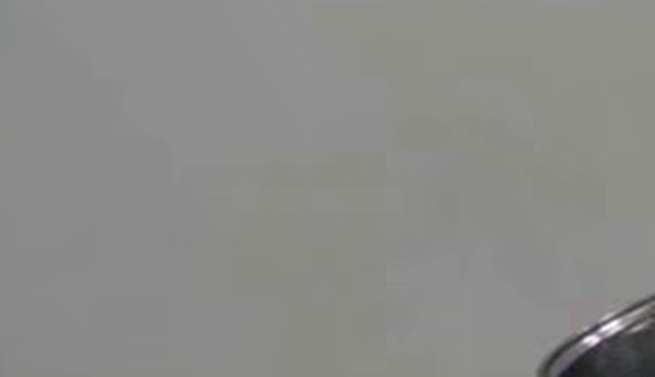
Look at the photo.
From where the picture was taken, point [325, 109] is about 27.2 inches away.
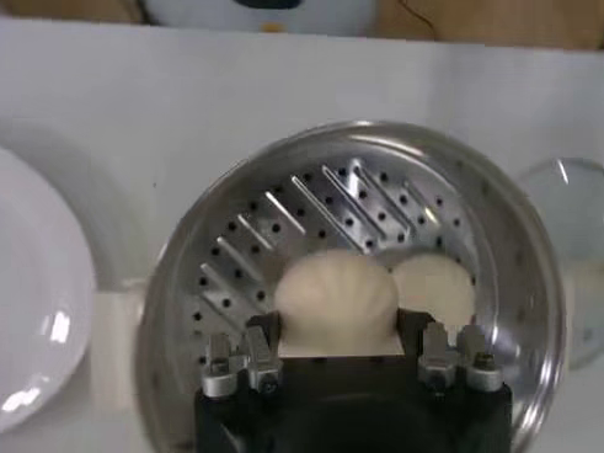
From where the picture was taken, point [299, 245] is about 12.8 inches away.
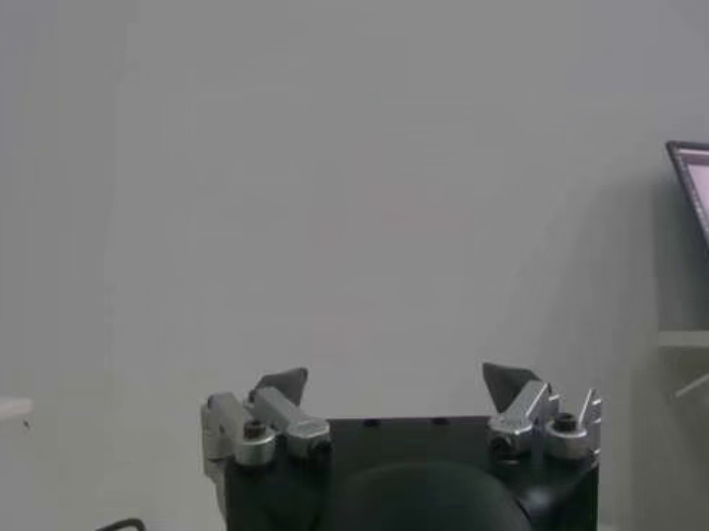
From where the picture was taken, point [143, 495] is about 20.6 inches away.
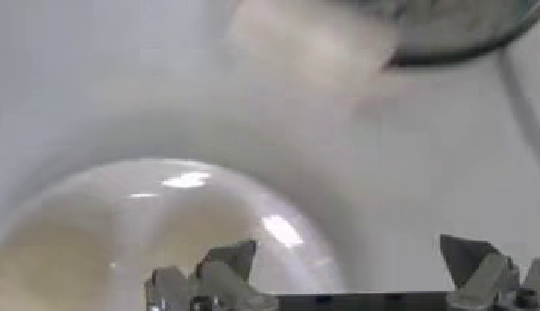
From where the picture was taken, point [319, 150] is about 17.7 inches away.
